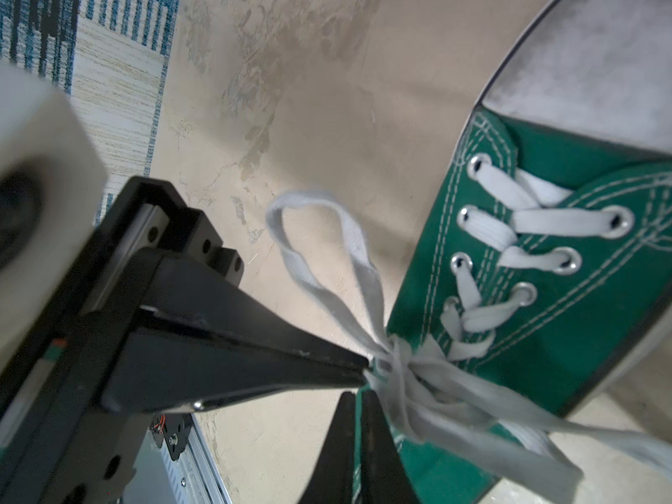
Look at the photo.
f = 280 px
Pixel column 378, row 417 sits 0.079m from the camera.
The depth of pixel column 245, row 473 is 0.287m.
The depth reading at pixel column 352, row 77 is 0.200m.
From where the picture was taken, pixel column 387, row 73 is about 0.179m away.
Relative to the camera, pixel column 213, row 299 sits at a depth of 0.099m.
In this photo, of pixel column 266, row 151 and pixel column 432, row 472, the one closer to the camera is pixel column 432, row 472.
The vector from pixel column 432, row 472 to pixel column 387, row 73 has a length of 0.206m.
